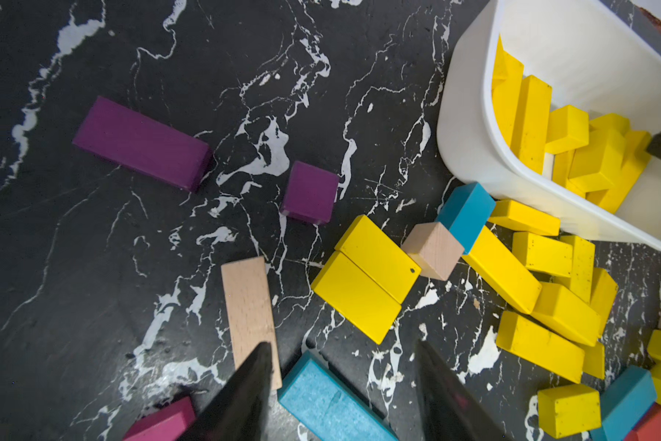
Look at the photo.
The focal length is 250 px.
fingertips—the white tub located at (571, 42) distance? -> 31.0 centimetres
I'd like the distance from the camera to the ridged yellow block located at (343, 285). -> 16.5 centimetres
lateral delta fingertips to the ridged yellow block located at (343, 285) -> Left: 0.1 centimetres
